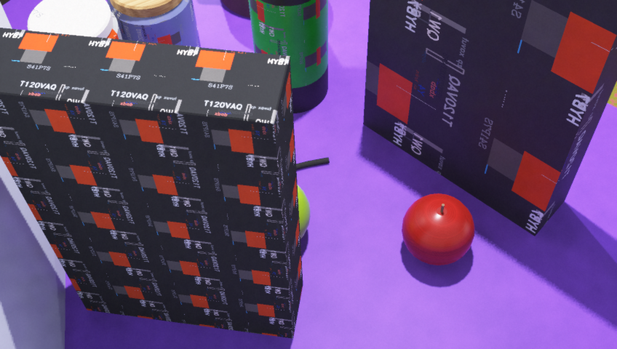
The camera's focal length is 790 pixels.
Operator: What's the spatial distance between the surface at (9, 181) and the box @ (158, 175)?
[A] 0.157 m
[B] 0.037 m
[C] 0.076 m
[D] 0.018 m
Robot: [A]
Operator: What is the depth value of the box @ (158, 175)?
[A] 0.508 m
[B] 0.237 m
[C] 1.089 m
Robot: [A]
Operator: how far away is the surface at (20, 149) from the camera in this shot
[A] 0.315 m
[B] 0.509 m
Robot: [B]
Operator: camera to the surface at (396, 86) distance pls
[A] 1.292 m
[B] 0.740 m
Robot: [B]
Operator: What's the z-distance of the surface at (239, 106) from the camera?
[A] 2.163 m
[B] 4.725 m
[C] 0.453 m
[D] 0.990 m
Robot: [C]
